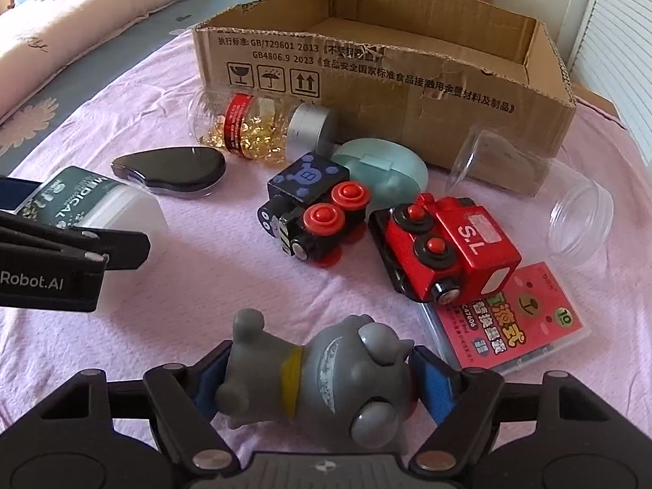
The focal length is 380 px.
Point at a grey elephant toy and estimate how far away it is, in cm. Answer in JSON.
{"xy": [344, 385], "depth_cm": 10.4}
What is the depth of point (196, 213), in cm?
21.3
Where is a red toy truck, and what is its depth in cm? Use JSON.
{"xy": [443, 251], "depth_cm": 15.0}
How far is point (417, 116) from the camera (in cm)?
20.9
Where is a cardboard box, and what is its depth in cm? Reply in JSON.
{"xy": [415, 66], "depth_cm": 18.5}
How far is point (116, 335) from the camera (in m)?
0.165
